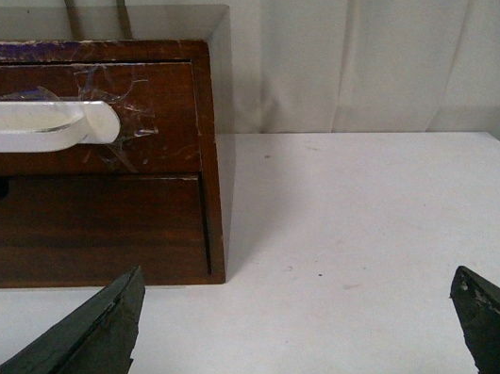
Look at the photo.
sensor-to-drawer at pixel (160, 154) distance (metres) = 0.272
the drawer at pixel (160, 154) lateral displacement from the jaws (metres; count right as positive) = -0.080
